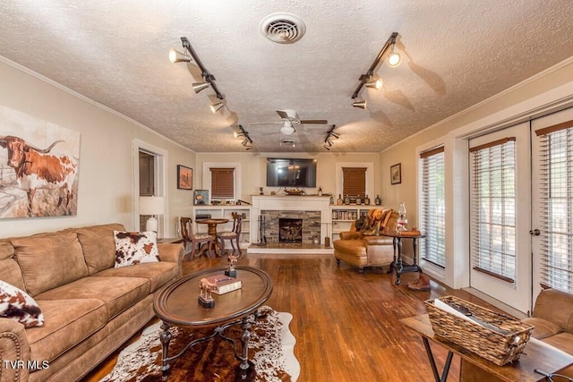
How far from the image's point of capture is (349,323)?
101 inches

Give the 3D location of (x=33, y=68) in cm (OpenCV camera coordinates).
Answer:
(-234, -114, 237)

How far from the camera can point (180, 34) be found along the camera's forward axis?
1.85 meters

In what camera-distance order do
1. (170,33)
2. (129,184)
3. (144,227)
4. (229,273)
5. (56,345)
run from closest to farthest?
(56,345) → (170,33) → (229,273) → (129,184) → (144,227)

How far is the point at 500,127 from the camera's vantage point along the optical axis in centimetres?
302

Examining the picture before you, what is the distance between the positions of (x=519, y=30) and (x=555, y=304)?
185cm

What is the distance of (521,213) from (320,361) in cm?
264

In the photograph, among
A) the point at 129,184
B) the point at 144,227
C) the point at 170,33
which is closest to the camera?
the point at 170,33

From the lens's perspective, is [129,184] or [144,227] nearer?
[129,184]

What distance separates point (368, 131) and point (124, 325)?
169 inches

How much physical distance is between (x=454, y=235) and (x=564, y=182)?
4.62 ft

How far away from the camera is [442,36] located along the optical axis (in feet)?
6.11

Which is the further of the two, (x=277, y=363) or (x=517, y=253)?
(x=517, y=253)

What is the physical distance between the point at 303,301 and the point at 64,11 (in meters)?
3.32

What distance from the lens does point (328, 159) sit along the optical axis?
6.64 meters

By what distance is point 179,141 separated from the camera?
5410 millimetres

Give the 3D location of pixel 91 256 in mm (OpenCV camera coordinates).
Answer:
(-1959, 658, 2574)

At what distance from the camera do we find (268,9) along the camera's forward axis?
1.59 metres

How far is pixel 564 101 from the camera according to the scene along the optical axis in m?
2.22

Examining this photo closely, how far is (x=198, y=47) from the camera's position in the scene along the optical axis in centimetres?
201

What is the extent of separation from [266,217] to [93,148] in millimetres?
4058

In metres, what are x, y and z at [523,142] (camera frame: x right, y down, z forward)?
(2.55, -0.52, 2.76)

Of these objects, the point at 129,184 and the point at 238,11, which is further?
the point at 129,184
